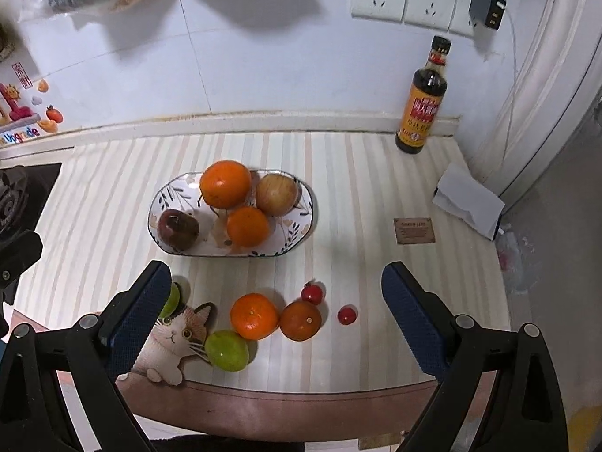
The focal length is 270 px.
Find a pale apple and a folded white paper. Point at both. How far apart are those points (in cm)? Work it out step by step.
Pale apple: pixel (277, 194), depth ~ 40.5 cm
Folded white paper: pixel (469, 206), depth ~ 41.3 cm
Difference in the image plane ~ 35.6 cm
Depth difference = 41.3 - 40.5 = 0.8 cm
Distance = sqrt(difference in the image plane**2 + depth difference**2) = sqrt(35.6**2 + 0.8**2) = 35.6 cm
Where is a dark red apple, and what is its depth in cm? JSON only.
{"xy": [178, 229], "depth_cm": 37.8}
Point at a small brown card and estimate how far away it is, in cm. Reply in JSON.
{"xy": [413, 230], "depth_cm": 42.1}
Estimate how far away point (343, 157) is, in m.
0.520
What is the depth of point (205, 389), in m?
0.300
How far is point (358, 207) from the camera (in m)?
0.455
